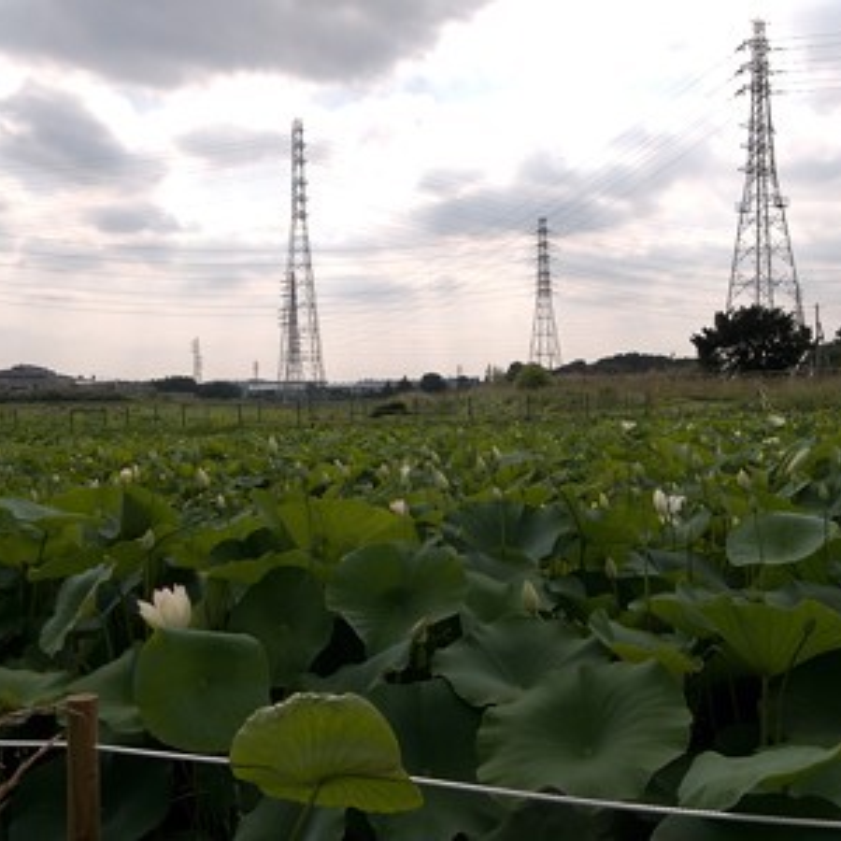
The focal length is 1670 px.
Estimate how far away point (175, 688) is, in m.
3.815
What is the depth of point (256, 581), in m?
3.894
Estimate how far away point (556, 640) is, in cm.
384.2
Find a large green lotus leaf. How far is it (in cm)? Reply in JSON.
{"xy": [587, 730], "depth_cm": 378.6}
